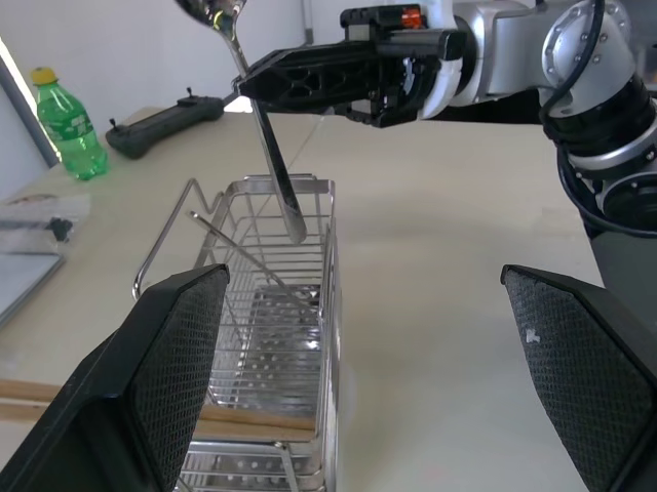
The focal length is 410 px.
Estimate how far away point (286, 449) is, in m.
0.160
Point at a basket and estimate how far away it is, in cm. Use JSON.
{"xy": [269, 319], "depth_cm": 36.3}
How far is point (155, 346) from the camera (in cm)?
6.4
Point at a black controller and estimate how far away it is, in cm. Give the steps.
Position in the image: (169, 113)
Edge pixels: (110, 145), (222, 98)
Size in the image = sqrt((222 - 110)^2 + (145 - 98)^2) = 121 px
True size: about 21.8 cm
Distance from the camera = focal length * true size / size in the image = 410 * 21.8 / 121 = 73.9 cm
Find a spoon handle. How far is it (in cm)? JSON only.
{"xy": [273, 154], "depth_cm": 22.5}
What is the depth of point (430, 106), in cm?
22.8
